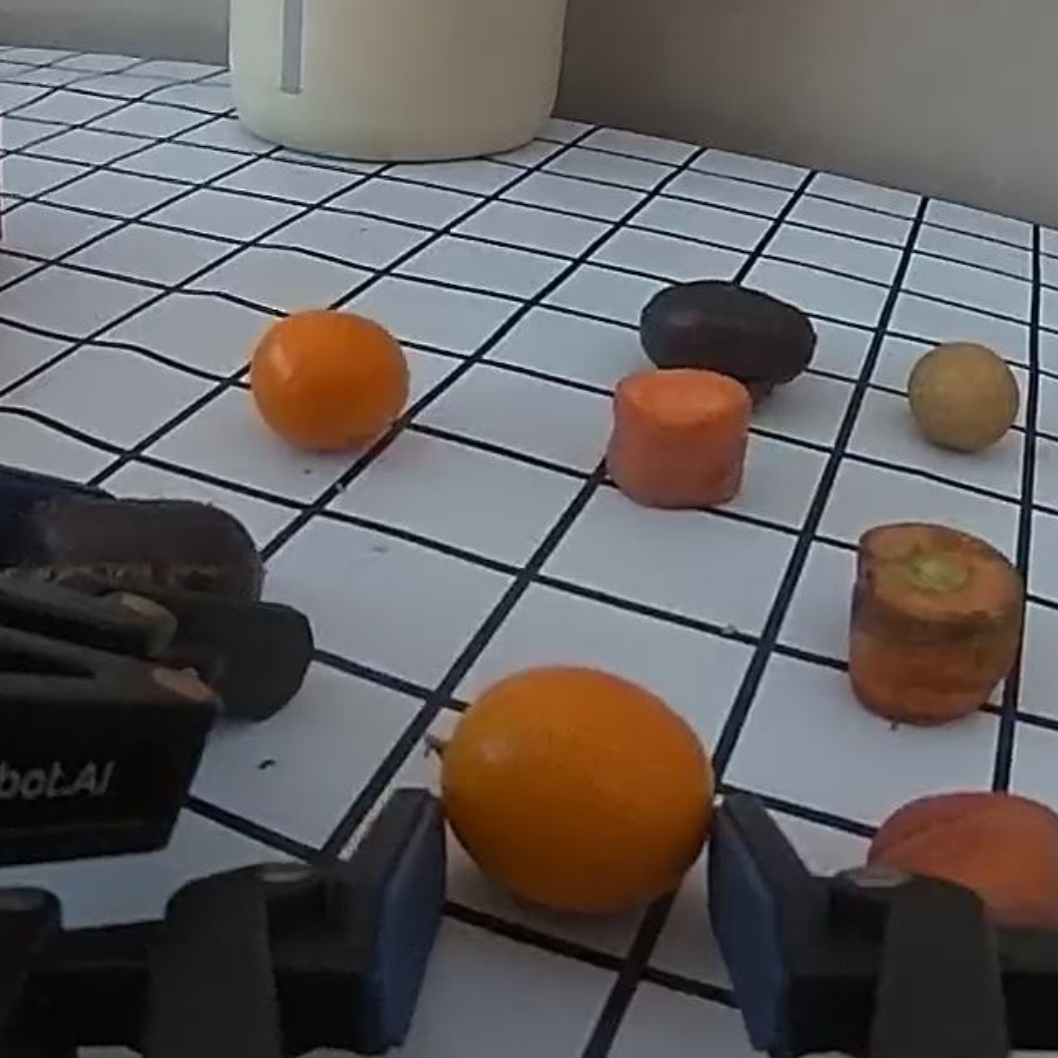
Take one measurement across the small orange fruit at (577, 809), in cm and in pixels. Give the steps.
Actual size ≈ 2.9 cm
Endpoints: (577, 668), (577, 913)
Size in the image = 913 − 668 = 245 px
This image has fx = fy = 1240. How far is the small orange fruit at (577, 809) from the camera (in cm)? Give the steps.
Distance = focal length × actual size / size in the image = 1240 × 2.9 / 245 = 14.7 cm
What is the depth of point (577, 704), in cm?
14.4
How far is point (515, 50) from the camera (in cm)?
43.6
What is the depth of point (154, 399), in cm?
28.0
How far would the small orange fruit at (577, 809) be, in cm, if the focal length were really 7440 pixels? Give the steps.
Distance = focal length × actual size / size in the image = 7440 × 2.9 / 245 = 88.1 cm
